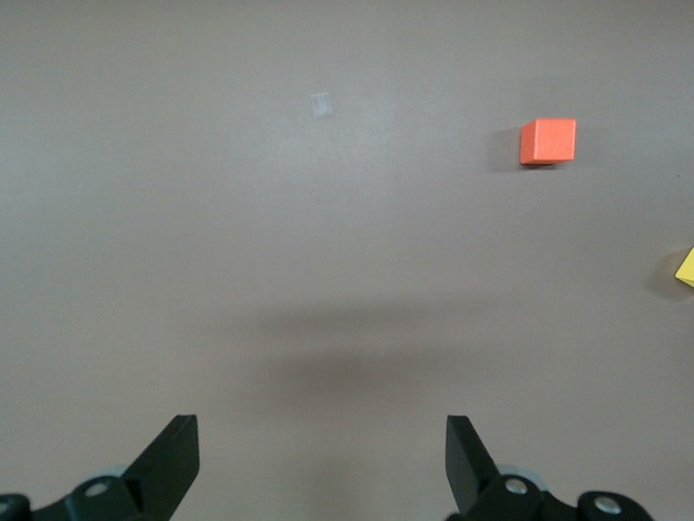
- How far away does the spot at pixel <396, 483> sit from the point where this was shot?
A. 17.4 inches
B. 49.3 inches
C. 34.8 inches
D. 24.6 inches
- D.
- How far away does the spot at pixel <496, 455> sit from the point where this was shot?
A. 24.2 inches
B. 14.2 inches
- A.
- How far away does the spot at pixel <191, 269> sit from the point where this was shot?
A. 23.2 inches
B. 7.9 inches
C. 11.3 inches
D. 16.2 inches
- A.
- How far away does the spot at pixel <25, 190> sit from the point where this was shot?
A. 4.7 inches
B. 10.4 inches
C. 2.1 inches
D. 22.8 inches
- D.
- How far away does the spot at pixel <677, 496> sit from the point where this was shot?
A. 24.4 inches
B. 13.5 inches
- A.
- How far away does the spot at pixel <230, 350> sit from the point where this was shot?
A. 45.8 inches
B. 12.3 inches
C. 23.7 inches
- C.
- Is the spot at pixel <462, 161> out past 16 inches from the camera?
A. No
B. Yes
- B.
- Estimate the true distance between the spot at pixel <230, 350> and the spot at pixel <396, 483>.
A. 20.4 inches
B. 12.5 inches
C. 7.6 inches
D. 33.4 inches
- B.
